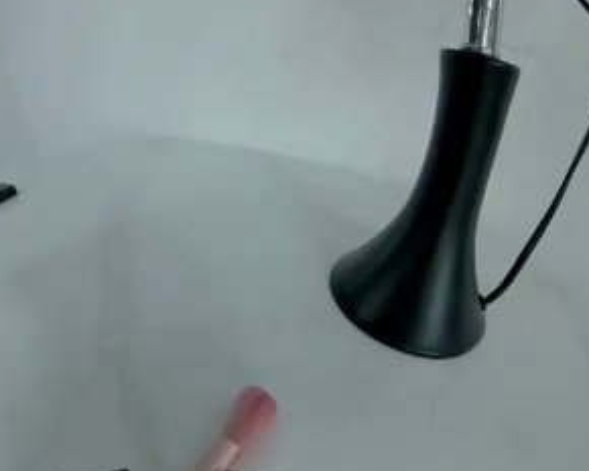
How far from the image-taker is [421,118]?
0.327 meters

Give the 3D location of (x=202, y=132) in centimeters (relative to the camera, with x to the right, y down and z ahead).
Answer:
(-13.3, -16.4, 47.3)

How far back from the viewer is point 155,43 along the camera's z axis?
43.4 cm

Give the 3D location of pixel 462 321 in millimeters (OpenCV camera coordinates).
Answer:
(93, 41, 166)

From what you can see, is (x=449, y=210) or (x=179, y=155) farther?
(x=179, y=155)

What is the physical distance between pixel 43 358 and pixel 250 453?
127 mm

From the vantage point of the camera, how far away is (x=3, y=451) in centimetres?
7.0

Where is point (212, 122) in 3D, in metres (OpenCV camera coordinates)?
(-0.112, -0.171, 0.456)

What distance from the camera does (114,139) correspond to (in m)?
0.545

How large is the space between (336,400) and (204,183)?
26.5 cm

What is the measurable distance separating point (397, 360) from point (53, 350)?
0.191 metres

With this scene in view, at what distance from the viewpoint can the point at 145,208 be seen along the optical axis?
0.920ft

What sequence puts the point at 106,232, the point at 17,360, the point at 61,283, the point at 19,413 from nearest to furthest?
the point at 19,413, the point at 17,360, the point at 61,283, the point at 106,232

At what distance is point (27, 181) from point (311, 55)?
0.437m

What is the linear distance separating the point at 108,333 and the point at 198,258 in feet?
0.284

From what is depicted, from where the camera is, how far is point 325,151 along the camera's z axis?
393mm

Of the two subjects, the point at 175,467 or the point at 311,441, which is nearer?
the point at 175,467

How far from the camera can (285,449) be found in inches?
4.20

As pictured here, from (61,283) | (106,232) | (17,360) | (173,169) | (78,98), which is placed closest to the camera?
(17,360)

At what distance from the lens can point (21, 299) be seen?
0.156 meters

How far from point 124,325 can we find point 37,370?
5.8 centimetres

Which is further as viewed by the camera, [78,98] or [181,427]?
[78,98]

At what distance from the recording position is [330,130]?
380 mm
